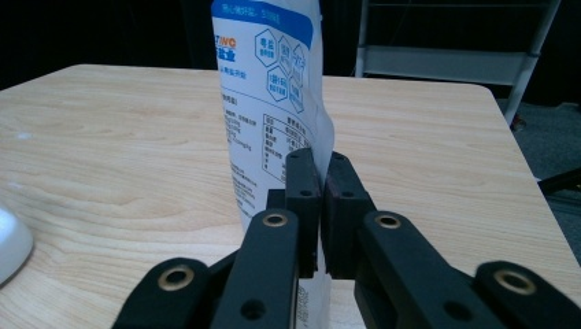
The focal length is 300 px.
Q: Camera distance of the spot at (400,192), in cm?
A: About 24.7 cm.
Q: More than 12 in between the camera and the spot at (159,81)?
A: Yes.
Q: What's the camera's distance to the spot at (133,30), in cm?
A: About 136.5 cm.
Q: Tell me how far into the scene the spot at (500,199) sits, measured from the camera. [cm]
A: About 23.3 cm.
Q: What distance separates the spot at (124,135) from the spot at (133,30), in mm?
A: About 1267 mm.
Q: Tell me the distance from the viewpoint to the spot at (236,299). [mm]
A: About 49 mm.
